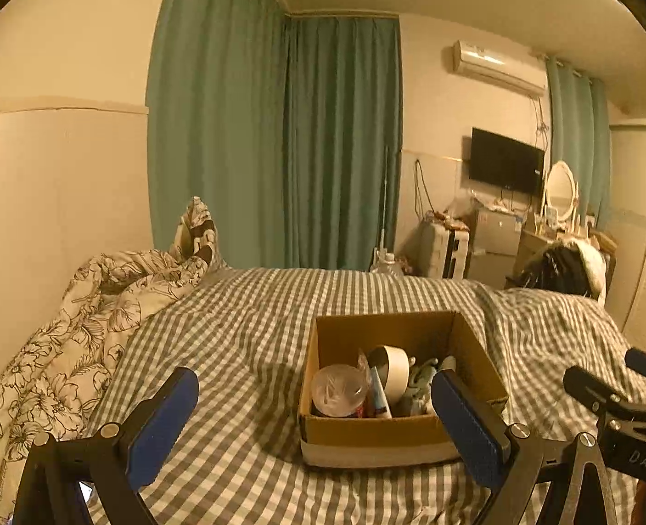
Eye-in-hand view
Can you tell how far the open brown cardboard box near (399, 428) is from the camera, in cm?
The depth is 21.6 centimetres.

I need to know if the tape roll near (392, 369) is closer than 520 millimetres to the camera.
yes

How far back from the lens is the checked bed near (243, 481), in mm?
That's 179 millimetres.

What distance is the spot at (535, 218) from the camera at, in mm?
Its depth is about 1787 millimetres.

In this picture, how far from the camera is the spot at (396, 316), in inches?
15.0 inches, roughly.

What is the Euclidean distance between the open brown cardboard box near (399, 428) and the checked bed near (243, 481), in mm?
Just about 147 millimetres.

